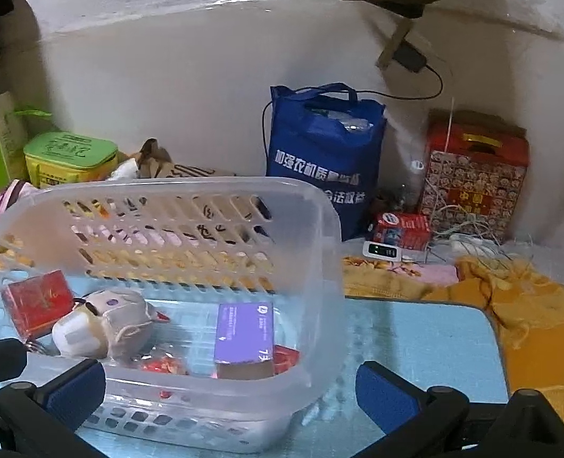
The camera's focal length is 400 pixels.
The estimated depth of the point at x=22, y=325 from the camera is 0.27 m.
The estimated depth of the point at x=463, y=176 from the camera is 0.89 m.
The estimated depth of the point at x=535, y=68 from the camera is 0.73 m.
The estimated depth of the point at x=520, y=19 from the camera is 0.68 m.
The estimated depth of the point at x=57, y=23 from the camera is 0.86 m.
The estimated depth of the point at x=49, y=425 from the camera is 0.06 m.
